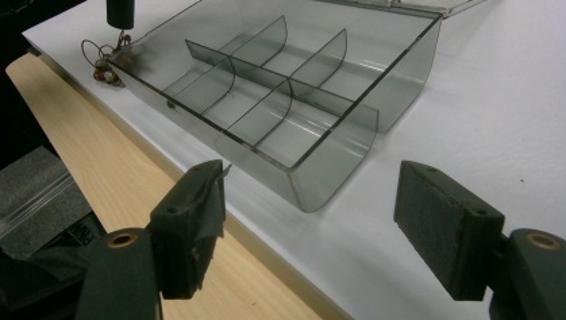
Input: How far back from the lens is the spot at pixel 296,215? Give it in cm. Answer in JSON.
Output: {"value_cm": 15}
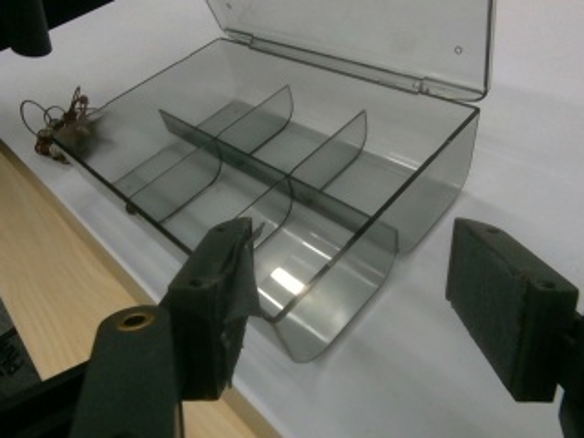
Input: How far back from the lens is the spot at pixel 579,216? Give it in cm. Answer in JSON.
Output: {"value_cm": 17}
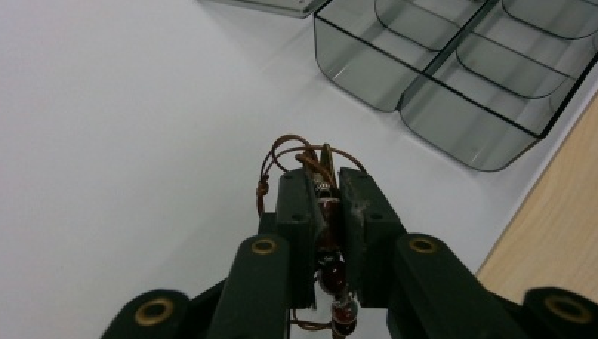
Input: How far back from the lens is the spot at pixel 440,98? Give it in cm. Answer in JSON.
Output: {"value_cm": 15}
